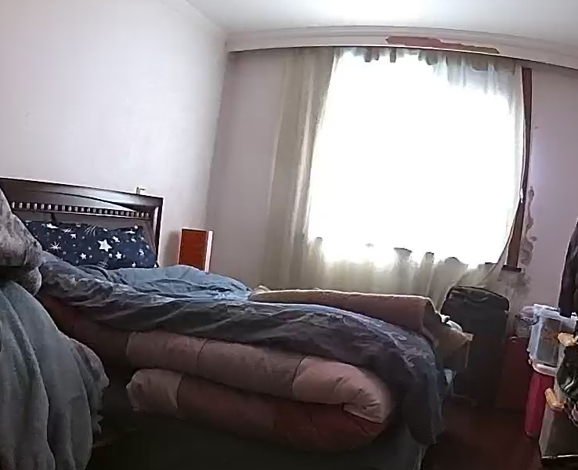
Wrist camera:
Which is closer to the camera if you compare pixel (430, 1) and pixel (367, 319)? pixel (367, 319)
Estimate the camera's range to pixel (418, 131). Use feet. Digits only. 11.1
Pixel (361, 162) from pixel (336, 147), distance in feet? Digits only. 0.7
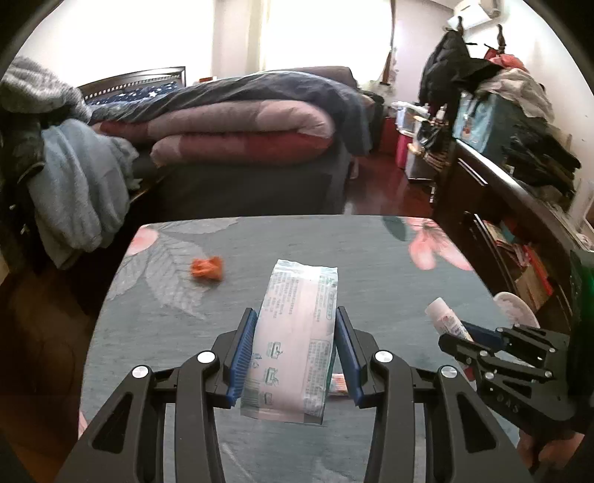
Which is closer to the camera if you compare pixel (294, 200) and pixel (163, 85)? pixel (294, 200)
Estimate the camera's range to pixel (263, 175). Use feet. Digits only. 1.8
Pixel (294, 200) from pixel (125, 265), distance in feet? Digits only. 1.4
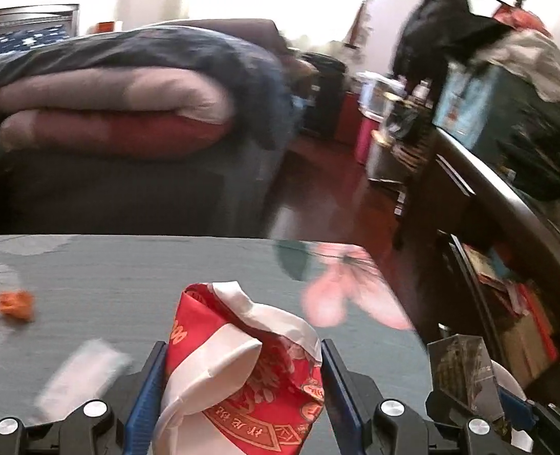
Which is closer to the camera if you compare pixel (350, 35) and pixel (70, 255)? pixel (70, 255)
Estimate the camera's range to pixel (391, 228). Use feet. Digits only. 5.6
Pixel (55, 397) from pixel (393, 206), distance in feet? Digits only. 6.7
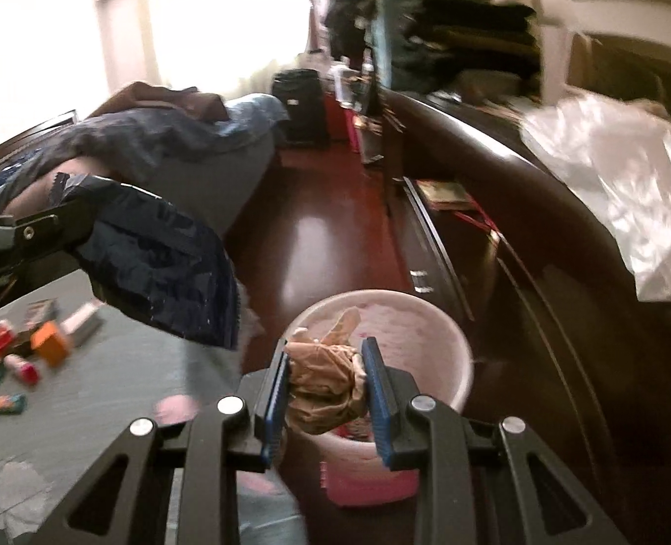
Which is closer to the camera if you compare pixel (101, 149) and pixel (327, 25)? pixel (101, 149)
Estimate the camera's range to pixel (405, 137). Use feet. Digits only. 2.7
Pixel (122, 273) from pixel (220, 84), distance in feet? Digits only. 10.5
